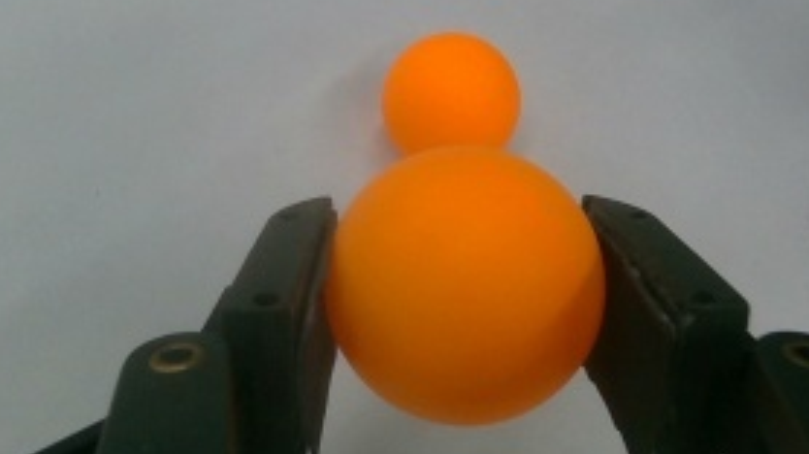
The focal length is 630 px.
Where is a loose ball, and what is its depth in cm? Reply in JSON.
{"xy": [449, 91], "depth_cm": 16.7}
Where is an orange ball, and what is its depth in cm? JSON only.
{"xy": [464, 283], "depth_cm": 6.8}
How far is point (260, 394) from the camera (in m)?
0.072
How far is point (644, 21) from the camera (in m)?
0.252
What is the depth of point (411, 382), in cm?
7.3
